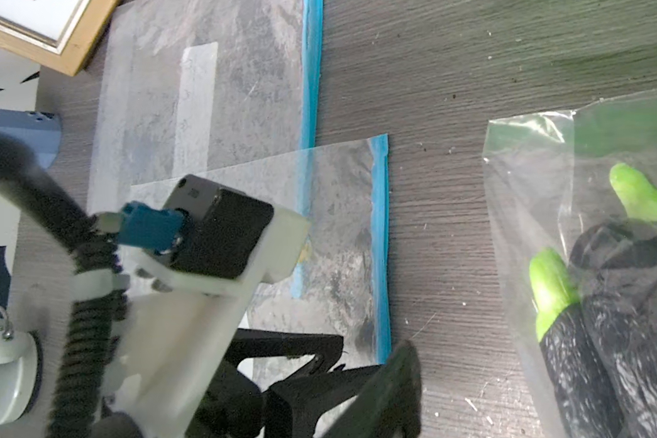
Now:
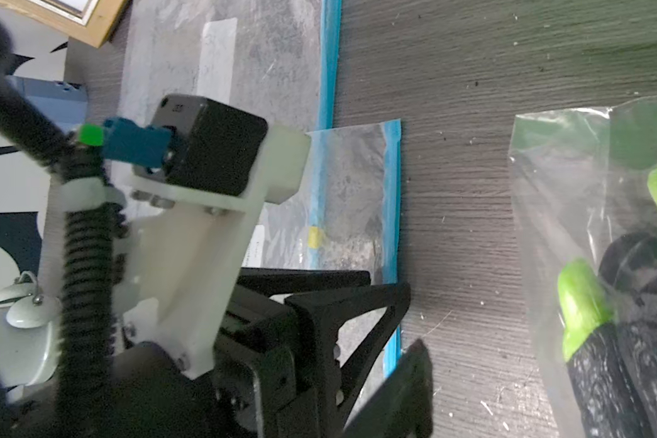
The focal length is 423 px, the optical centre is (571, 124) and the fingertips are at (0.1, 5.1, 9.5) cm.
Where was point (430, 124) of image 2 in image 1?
[410, 136]
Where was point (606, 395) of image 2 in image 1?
[575, 369]
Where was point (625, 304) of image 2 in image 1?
[588, 281]
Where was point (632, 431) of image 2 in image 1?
[600, 400]
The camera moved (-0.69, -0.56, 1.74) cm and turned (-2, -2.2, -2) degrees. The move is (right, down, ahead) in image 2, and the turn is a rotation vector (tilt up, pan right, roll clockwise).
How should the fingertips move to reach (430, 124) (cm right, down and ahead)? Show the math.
In image 1: (410, 136)
Lens distortion: small
Corrected for the turn = (410, 136) rotated by (2, 2.2, 2) degrees = (428, 116)
Disparity in y = 116 − 124 = -8 px, too small to triangulate
Depth ≈ 26.5 cm
Right of the camera = (x − centre x) × depth / focal length = (430 − 571) × 26.5 / 423 = -8.8 cm
Down from the camera = (y − centre y) × depth / focal length = (124 − 124) × 26.5 / 423 = 0.0 cm
Offset = (right, down, depth) − fingertips = (-8.8, 0.0, 26.5) − (0.1, 5.1, 9.5) = (-8.9, -5.1, 17.0) cm
Is that point where the fingertips would close? no
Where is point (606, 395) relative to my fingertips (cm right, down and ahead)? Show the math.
In image 1: (575, 369)
Lens distortion: small
Corrected for the turn = (575, 369) rotated by (2, 2.2, 2) degrees = (583, 350)
Disparity in y = 350 − 395 = -45 px
Pixels from centre = 350 − 124 = 226 px
Depth = (focal length × move down − pixels from centre × move ahead) / disparity = (423 × (-0.56) − 226 × 1.74) / (-45) = (-236.88 − 393.24) / (-45) = -630.12 / (-45) = 14.0 cm
Right of the camera ≈ 1.2 cm
Down from the camera ≈ 8.4 cm
Offset = (right, down, depth) − fingertips = (1.2, 8.4, 14.0) − (0.1, 5.1, 9.5) = (1.1, 3.3, 4.5) cm
Is that point where the fingertips would close? no
